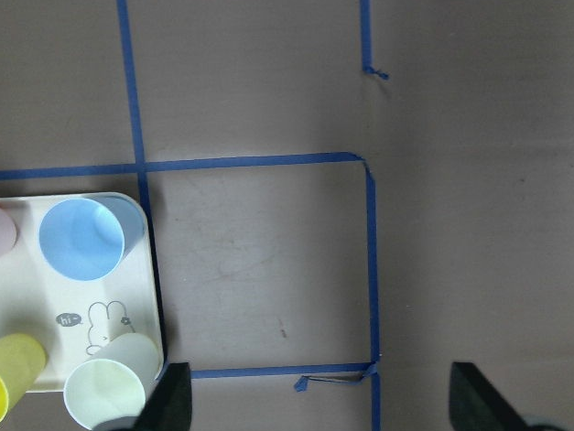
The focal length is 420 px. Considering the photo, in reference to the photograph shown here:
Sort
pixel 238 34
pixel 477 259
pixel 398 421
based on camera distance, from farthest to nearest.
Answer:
pixel 398 421
pixel 477 259
pixel 238 34

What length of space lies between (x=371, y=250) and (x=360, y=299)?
0.06 metres

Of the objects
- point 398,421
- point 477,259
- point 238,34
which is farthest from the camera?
point 398,421

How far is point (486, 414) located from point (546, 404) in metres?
0.47

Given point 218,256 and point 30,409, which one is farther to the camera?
point 30,409

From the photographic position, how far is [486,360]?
0.48m

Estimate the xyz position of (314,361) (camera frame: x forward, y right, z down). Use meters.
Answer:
(0.481, 0.031, 0.166)

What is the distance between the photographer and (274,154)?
0.44 metres

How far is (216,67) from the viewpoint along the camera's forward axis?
0.43 meters

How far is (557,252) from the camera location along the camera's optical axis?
1.502 feet

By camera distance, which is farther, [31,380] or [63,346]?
[63,346]

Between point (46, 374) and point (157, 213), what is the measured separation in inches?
9.12

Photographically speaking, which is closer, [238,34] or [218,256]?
[238,34]

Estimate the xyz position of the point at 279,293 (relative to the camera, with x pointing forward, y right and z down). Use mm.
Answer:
(468, -8, 86)

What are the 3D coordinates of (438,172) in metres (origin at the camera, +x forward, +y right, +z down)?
(0.445, 0.160, -0.045)

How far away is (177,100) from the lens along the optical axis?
1.431 ft

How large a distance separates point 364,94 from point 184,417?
0.37 metres

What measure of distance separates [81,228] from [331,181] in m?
0.26

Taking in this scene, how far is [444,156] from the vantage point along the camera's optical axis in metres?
0.44

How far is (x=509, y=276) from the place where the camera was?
0.46 metres

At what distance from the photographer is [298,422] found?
1.617 feet

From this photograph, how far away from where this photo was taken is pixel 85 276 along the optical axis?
15.44 inches

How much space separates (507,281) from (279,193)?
0.27m
